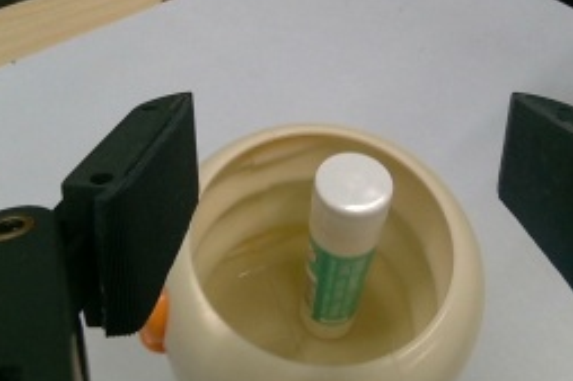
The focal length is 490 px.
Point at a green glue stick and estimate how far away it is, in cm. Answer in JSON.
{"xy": [353, 190], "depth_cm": 15.4}
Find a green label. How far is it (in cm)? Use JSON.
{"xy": [337, 273], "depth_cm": 17.1}
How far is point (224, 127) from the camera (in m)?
0.300
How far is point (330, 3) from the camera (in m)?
0.402
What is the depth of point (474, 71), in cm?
36.0
